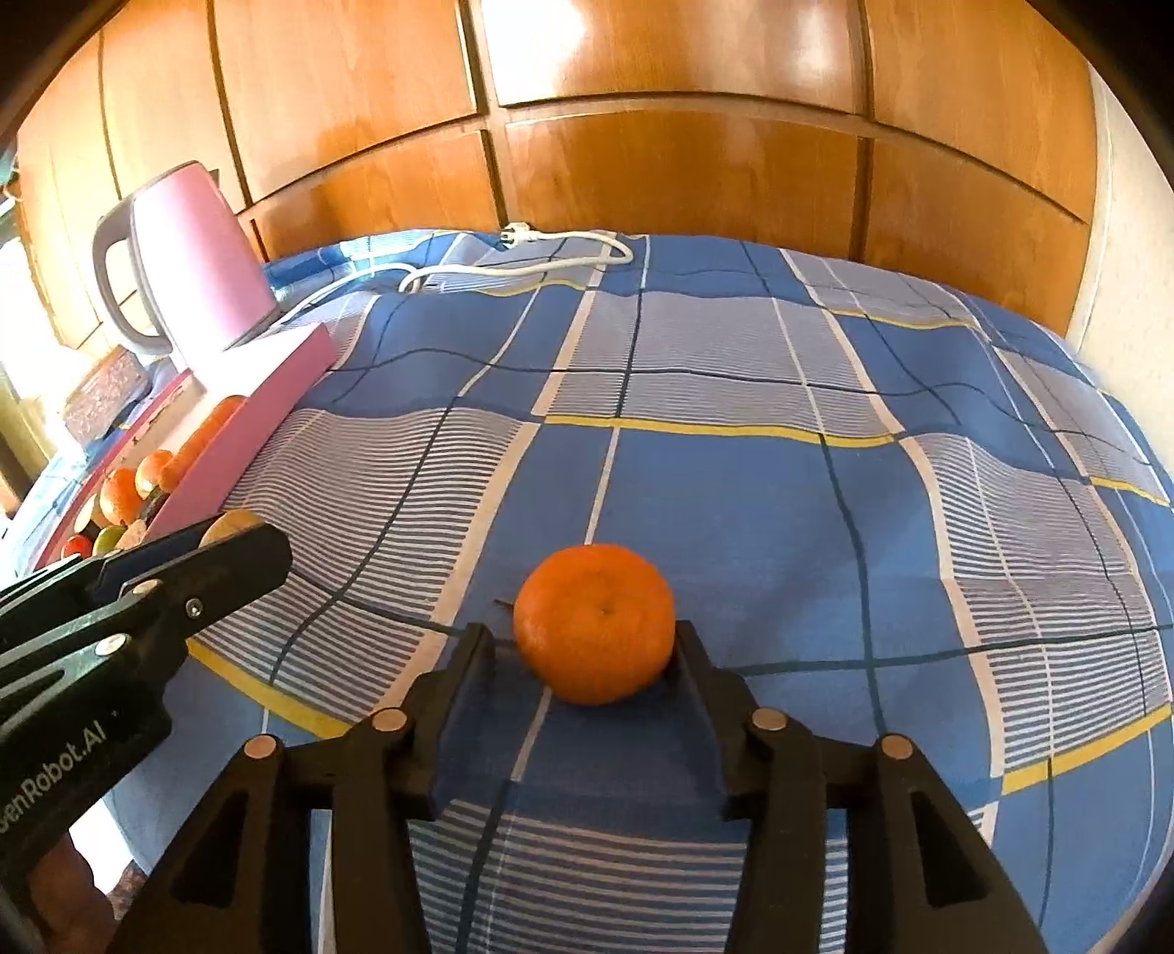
Length of the straight line joining the carrot seen at 202,442 and the orange seen at 593,614, in inches? Leave out the unit.
9
i wonder if the orange seen at 593,614 is wider than 0.9 inches
Write 1 for yes and 0 for no.
1
which is nearer, the orange seen at 593,614 or the carrot
orange
